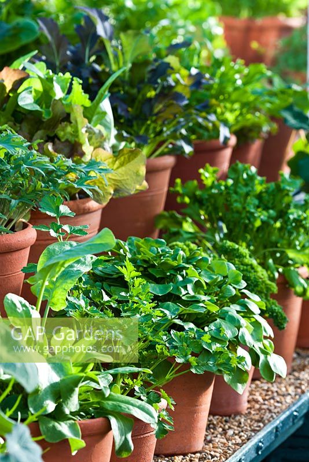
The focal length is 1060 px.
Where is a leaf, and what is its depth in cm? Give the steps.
Pixel: (120, 173)
Edge pixels: (96, 200), (140, 151)
Span in the image = √((140 - 96)² + (200 - 151)²) = 66 px
Physical span ≈ 11.5 cm
Distance = focal length · physical span / span in the image = 1060 · 11.5 / 66 = 184.7 cm
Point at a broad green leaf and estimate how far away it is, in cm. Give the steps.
Pixel: (62, 432)
Edge pixels: (39, 421), (85, 444)
Span in the image = √((85 - 39)² + (444 - 421)²) = 51 px
Physical span ≈ 6.9 cm
Distance = focal length · physical span / span in the image = 1060 · 6.9 / 51 = 143.4 cm
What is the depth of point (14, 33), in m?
2.18
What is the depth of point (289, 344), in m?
2.10
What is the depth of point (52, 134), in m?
1.83
